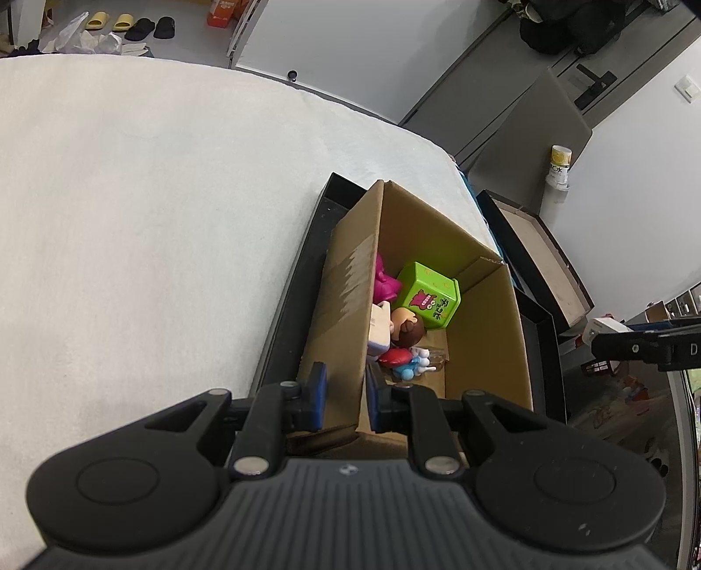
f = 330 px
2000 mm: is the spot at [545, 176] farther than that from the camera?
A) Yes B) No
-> B)
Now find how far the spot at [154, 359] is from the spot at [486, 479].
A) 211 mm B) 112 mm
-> A)
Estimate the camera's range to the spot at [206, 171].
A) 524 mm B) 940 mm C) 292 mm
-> C)
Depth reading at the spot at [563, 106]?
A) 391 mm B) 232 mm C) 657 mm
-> C)
